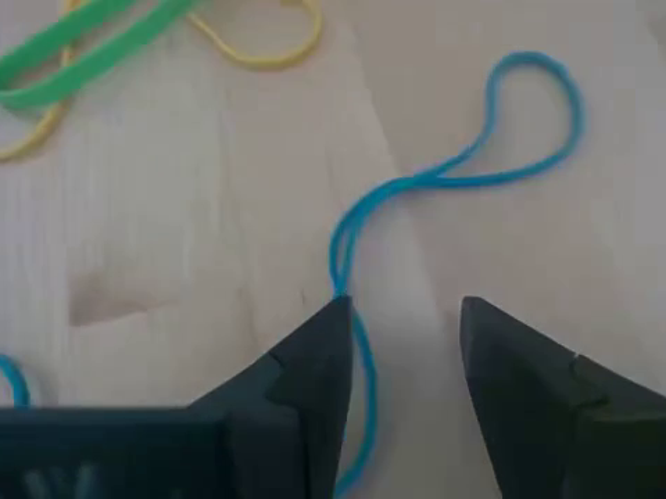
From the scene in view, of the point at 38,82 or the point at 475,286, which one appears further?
the point at 38,82

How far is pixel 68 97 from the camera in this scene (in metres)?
0.145

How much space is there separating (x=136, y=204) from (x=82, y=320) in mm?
34

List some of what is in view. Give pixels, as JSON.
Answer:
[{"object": "thin blue band", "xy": [459, 165]}]

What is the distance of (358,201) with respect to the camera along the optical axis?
12.5 cm

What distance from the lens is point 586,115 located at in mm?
129

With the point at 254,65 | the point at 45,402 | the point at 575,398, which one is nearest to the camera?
the point at 575,398

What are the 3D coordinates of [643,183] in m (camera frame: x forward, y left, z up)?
(0.120, -0.088, 0.019)

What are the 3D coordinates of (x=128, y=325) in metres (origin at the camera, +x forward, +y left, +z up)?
(0.120, 0.052, -0.019)

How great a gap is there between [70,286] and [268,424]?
0.331 ft

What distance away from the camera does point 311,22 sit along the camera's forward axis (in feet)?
0.485

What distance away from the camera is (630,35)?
5.38 inches

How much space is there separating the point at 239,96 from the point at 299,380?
4.03 inches

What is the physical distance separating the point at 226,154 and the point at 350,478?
0.093 meters

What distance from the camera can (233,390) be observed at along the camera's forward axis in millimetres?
64

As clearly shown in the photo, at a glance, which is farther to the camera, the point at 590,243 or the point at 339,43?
the point at 339,43

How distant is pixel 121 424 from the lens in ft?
0.116

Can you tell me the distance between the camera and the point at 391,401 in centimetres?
10.8
